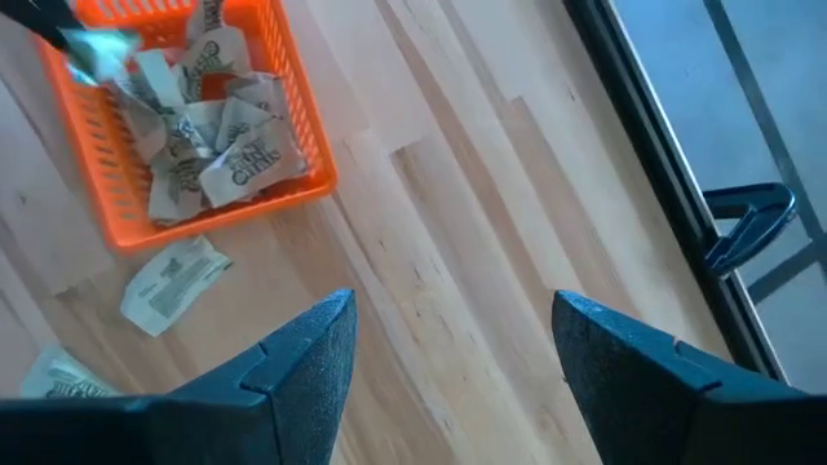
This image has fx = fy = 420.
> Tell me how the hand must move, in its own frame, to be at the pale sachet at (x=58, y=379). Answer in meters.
Left by 0.216 m, down by 0.104 m, forward by 0.095 m
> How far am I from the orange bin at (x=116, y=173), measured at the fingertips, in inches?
Approximately 8.1 in
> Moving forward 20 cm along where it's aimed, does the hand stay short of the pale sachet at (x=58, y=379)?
No
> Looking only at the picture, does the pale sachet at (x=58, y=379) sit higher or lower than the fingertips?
Lower
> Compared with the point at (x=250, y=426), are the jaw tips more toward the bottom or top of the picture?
Top
